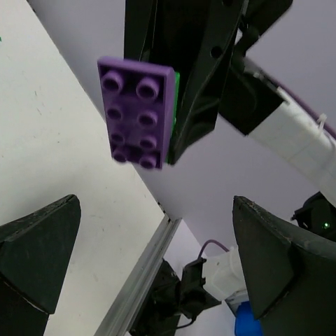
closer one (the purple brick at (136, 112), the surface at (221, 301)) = purple brick at (136, 112)
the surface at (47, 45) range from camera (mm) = 651
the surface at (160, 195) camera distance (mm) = 818
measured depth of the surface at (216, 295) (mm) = 484
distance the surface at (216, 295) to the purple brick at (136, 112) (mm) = 445
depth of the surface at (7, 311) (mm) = 82
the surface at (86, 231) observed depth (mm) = 509
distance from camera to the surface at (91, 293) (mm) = 458
